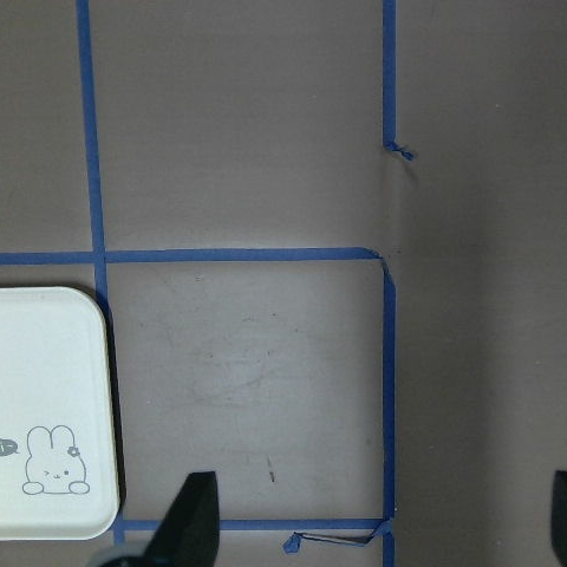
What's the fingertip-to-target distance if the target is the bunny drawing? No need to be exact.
43 centimetres
